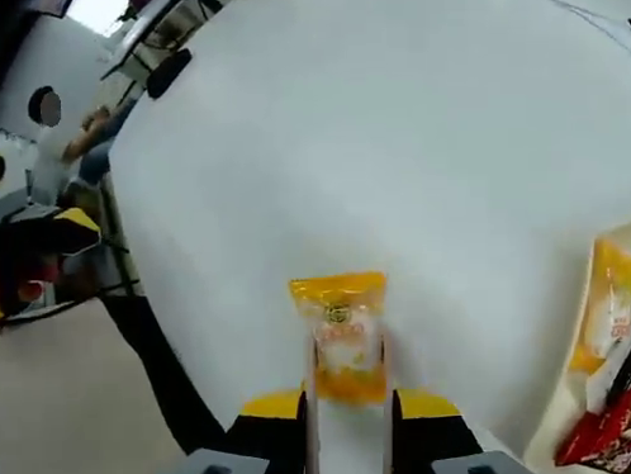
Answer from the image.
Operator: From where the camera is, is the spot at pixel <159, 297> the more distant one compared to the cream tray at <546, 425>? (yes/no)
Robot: yes
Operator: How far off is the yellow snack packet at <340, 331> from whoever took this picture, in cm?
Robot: roughly 13.4 centimeters
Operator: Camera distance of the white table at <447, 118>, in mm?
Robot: roughly 147 millimeters
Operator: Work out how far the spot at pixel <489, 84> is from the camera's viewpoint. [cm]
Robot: roughly 13.8 centimeters
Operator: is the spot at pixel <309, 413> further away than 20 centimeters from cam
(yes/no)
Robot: no
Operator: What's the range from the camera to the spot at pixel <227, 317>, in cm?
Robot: roughly 18.9 centimeters
